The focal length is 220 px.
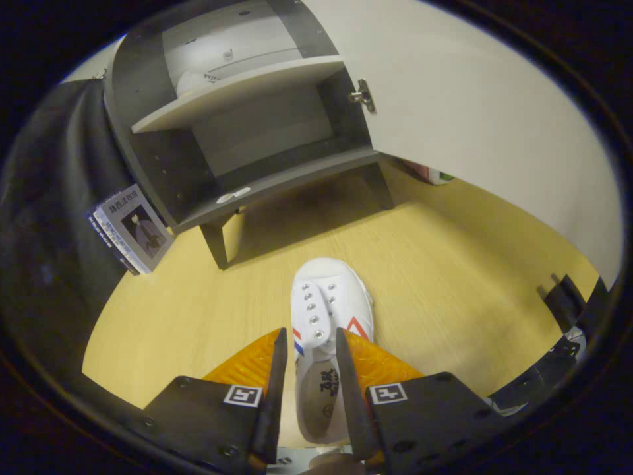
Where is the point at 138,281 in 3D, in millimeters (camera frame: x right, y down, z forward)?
(-496, 133, 437)

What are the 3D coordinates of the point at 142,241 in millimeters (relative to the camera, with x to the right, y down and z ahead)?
(-475, 5, 449)

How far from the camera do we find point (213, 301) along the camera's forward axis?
0.317 m

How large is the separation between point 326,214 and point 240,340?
0.324 meters

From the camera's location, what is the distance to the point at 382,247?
12.63 inches

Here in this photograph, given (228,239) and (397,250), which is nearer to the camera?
(397,250)

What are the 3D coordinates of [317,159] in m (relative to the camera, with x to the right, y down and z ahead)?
(0.002, -0.160, 0.366)

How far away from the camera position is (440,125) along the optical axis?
0.476ft

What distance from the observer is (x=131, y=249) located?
0.406 metres

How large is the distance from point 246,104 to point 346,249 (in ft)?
1.657

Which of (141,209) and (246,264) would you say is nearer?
(246,264)

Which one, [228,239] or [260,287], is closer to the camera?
[260,287]

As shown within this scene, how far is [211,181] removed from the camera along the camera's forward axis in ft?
1.662

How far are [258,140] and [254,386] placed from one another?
0.637 meters

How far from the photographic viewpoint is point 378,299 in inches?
9.56

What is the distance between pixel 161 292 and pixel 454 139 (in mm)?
569

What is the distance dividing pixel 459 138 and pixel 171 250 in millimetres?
687

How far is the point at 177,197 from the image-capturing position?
29.9cm

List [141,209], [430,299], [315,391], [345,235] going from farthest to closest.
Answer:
1. [141,209]
2. [345,235]
3. [430,299]
4. [315,391]

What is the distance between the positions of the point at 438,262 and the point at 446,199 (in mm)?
207

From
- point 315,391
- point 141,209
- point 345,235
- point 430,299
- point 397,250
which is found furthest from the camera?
point 141,209

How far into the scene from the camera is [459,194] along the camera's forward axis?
1.274ft

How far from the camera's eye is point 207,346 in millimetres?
243
